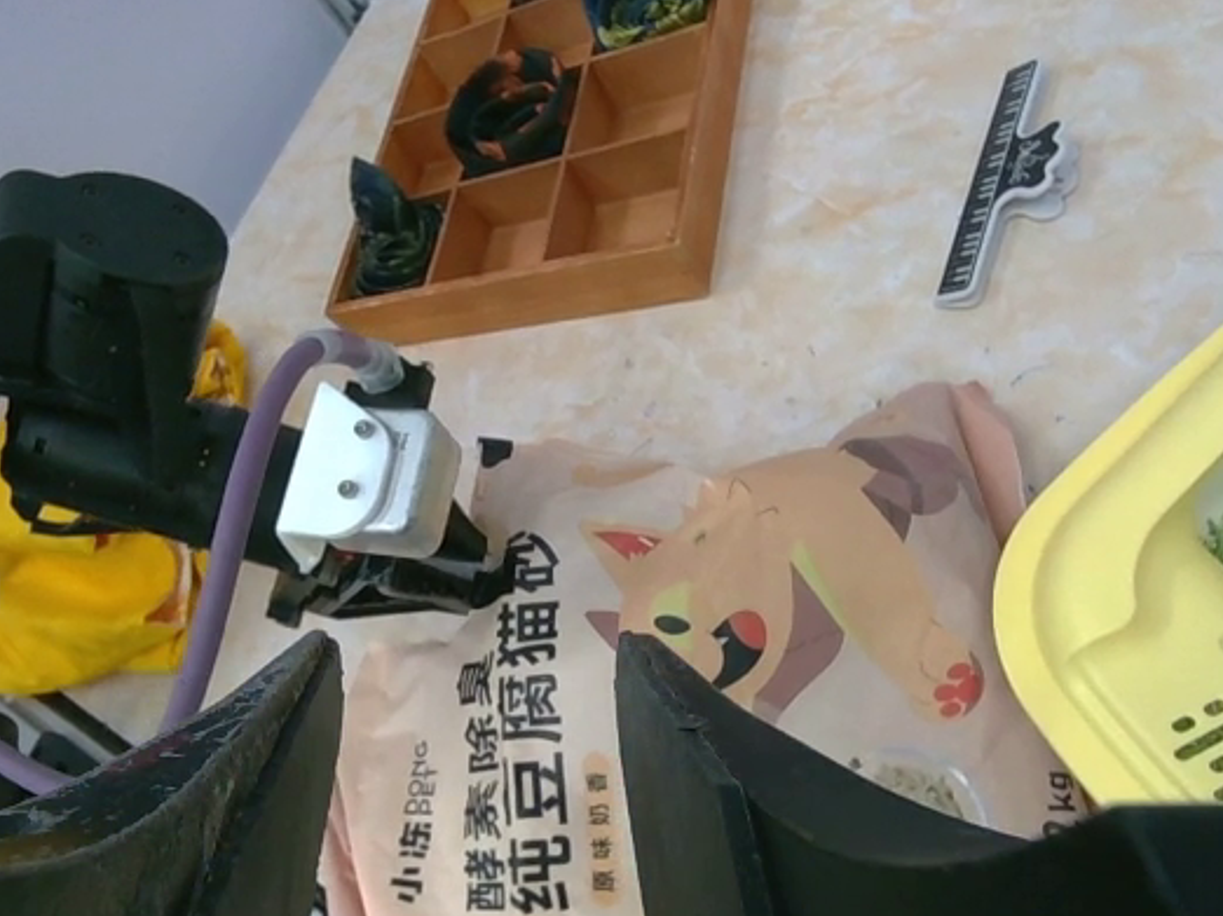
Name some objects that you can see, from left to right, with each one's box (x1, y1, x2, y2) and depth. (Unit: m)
- dark rolled strap: [349, 159, 443, 298], 0.605 m
- dark rolled strap: [445, 49, 576, 176], 0.607 m
- black and white comb: [935, 61, 1078, 307], 0.433 m

